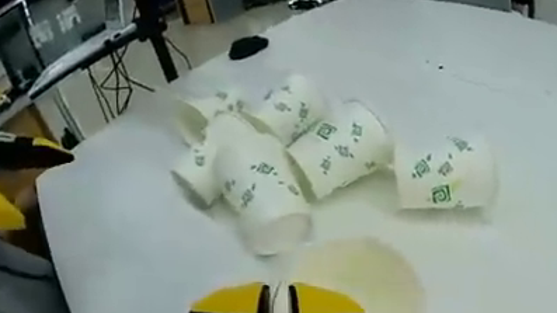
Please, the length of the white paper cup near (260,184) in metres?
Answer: 0.104 metres
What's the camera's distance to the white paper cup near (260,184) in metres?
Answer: 0.224 metres
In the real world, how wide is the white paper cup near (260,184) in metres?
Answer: 0.055 metres
